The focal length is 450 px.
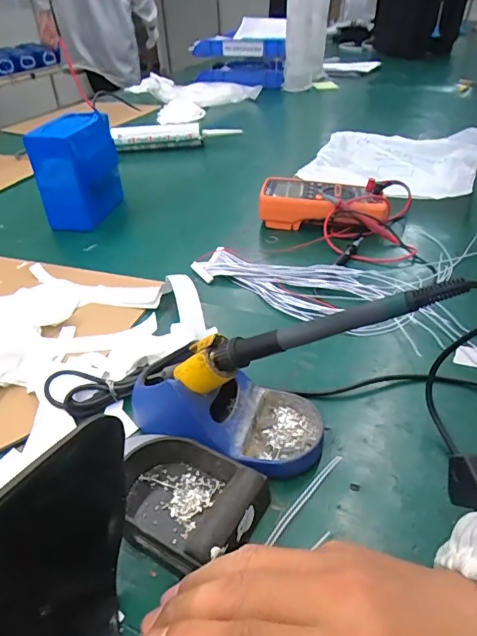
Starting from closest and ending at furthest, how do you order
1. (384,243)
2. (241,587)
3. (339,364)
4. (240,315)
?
1. (241,587)
2. (339,364)
3. (240,315)
4. (384,243)

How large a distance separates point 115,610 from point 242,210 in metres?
0.845

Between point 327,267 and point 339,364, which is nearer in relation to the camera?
point 339,364

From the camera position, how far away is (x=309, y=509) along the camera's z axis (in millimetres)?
323

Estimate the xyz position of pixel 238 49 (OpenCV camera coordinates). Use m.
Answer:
(0.001, -0.779, 1.314)

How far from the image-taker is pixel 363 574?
0.641 feet

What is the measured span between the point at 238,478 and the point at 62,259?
47.3 cm

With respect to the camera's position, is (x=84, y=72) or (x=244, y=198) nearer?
(x=244, y=198)

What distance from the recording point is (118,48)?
6.469 ft

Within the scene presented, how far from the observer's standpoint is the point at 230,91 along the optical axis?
1301 mm

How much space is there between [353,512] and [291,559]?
0.129 metres

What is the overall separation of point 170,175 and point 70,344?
61.2cm

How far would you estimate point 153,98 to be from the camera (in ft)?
4.251

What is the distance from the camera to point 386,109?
4.085 feet

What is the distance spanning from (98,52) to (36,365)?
78.06 inches

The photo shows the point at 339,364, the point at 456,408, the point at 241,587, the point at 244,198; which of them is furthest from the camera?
the point at 244,198

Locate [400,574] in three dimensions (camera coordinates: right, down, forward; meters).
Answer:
(0.074, 0.118, 0.207)

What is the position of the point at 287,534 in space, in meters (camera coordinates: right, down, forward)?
(0.034, 0.149, 0.311)

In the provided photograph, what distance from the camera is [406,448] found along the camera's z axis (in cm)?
36.0

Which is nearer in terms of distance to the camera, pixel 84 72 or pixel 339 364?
pixel 339 364

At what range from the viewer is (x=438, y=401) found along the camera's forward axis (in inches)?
15.78

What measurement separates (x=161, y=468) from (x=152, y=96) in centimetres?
121.2

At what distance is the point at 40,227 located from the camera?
714 millimetres
